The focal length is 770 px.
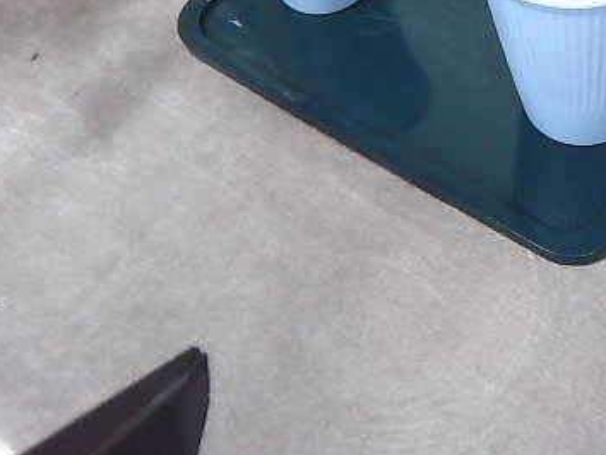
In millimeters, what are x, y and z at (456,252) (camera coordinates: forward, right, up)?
(335, 67, -11)

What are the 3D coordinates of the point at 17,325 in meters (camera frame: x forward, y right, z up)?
(0.385, -0.130, -0.045)

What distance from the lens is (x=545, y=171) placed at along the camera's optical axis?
334 mm

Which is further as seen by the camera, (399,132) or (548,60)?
(399,132)

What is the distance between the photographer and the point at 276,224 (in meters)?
0.37

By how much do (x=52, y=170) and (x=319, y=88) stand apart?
145mm

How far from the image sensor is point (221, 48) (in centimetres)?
41.8

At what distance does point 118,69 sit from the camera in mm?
441

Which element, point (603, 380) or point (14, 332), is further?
point (14, 332)

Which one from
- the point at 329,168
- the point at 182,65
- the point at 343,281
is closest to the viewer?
the point at 343,281

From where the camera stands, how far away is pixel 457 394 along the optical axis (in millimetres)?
310

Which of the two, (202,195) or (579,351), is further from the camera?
(202,195)

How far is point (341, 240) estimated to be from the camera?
0.35m

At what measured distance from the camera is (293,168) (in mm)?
379

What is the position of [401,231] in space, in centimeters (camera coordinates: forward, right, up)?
(34.7, 4.4, -0.2)

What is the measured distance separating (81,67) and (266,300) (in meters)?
0.19

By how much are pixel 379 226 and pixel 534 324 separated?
8.4 cm

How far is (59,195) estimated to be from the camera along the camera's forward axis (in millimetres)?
413

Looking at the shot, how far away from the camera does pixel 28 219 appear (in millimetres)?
411

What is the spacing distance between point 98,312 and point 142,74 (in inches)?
5.34

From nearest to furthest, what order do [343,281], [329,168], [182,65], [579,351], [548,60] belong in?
[548,60], [579,351], [343,281], [329,168], [182,65]

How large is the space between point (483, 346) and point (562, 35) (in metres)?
0.13
